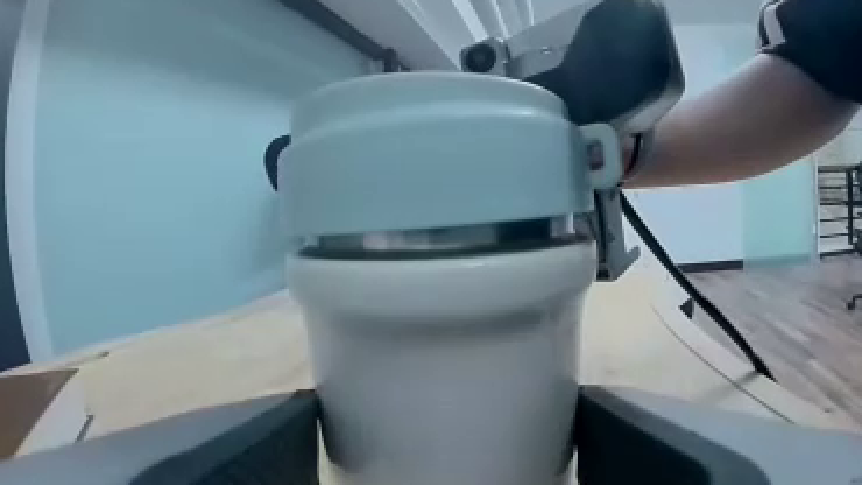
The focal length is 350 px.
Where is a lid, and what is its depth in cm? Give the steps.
Location: (387, 150)
Edges: (428, 73), (439, 226)
Apparent span = √((439 − 428)² + (226 − 73)²) = 153 px
Actual span ≈ 2.9 cm
Distance = focal length × actual span ÷ apparent span = 350 × 2.9 ÷ 153 = 6.6 cm
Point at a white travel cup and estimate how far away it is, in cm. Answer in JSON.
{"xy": [434, 194], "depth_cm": 6.2}
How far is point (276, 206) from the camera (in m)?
1.185
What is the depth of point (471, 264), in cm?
6.1
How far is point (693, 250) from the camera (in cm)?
310.3
